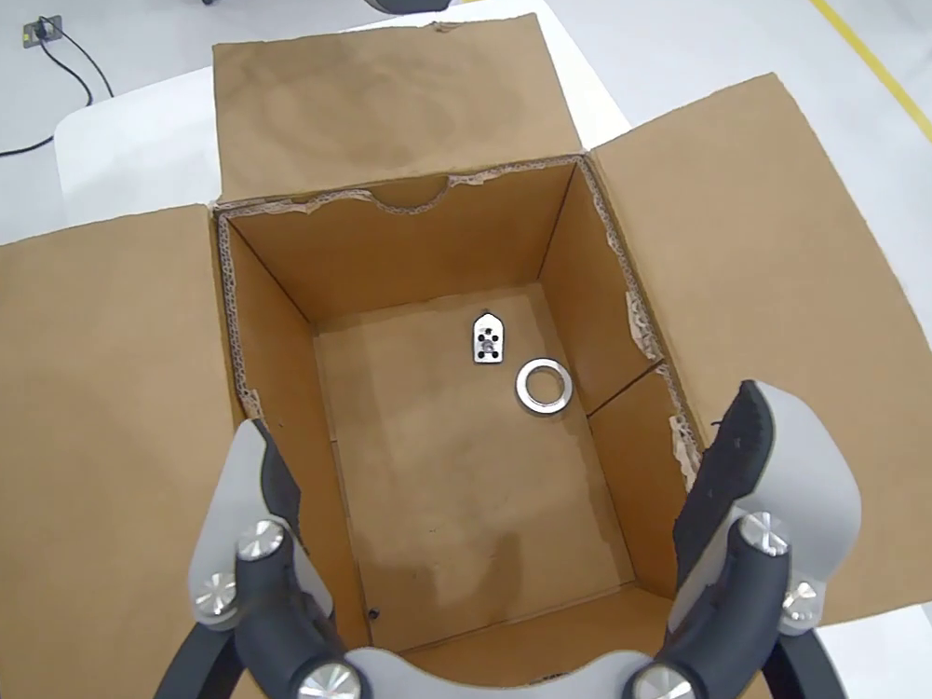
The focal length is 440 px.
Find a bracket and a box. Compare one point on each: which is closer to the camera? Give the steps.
Bracket: pixel (486, 338), depth ≈ 39.2 cm
Box: pixel (101, 365), depth ≈ 21.4 cm
Compare the depths: 21.4 < 39.2
Answer: box
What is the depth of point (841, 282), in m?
0.23
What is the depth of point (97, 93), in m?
1.12
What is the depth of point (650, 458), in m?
0.30
